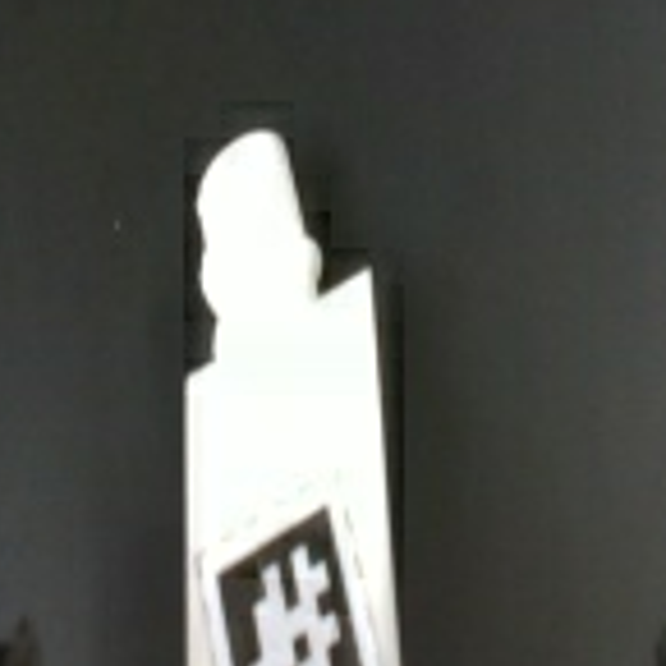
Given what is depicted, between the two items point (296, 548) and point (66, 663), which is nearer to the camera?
point (296, 548)

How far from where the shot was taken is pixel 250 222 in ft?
0.47

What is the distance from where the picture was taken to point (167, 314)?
0.17 meters

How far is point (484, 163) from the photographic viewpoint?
0.581 ft

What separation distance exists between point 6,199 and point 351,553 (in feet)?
0.35

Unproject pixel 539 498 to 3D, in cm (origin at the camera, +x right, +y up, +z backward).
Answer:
(4.5, -2.0, -16.0)

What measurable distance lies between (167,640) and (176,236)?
0.05 m

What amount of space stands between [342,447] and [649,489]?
0.08 metres

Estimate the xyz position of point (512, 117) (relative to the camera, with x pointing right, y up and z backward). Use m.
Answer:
(0.044, 0.030, -0.180)

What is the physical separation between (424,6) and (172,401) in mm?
86

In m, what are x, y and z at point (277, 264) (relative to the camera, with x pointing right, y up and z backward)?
(-0.011, 0.008, -0.141)

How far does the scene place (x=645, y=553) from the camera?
158mm

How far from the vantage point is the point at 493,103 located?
0.18m

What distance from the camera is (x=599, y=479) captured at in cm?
16.1

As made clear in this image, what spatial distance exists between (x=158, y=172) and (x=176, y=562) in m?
0.06

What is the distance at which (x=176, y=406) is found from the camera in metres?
0.16

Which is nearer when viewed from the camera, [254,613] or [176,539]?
[254,613]

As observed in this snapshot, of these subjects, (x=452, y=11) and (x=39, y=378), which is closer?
(x=39, y=378)

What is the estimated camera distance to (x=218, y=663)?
0.12 metres

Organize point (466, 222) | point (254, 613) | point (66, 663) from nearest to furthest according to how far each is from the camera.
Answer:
point (254, 613), point (66, 663), point (466, 222)

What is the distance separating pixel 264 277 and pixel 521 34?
0.08 metres

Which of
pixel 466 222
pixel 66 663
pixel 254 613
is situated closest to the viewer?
pixel 254 613

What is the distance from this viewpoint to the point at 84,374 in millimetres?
164
